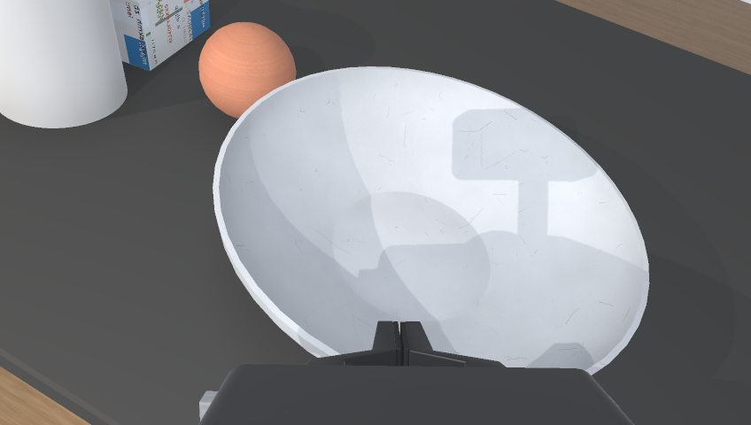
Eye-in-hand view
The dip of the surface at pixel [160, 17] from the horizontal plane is 90°.
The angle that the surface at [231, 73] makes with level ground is 63°.
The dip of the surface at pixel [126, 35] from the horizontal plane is 90°.
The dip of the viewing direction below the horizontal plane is 46°.
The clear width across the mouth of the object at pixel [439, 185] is 22.7 cm.
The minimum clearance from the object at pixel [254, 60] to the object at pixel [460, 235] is 2.3 cm.
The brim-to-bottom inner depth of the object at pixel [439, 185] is 5.7 cm.
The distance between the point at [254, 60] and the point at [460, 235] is 17.6 cm.
